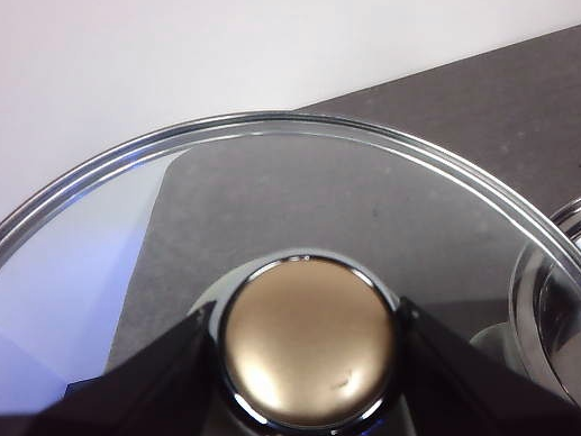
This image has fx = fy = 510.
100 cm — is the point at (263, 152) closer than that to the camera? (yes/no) Yes
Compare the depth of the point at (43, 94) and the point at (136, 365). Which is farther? The point at (43, 94)
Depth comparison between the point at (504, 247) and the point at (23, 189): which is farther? The point at (23, 189)
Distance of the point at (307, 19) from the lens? 74.3 cm
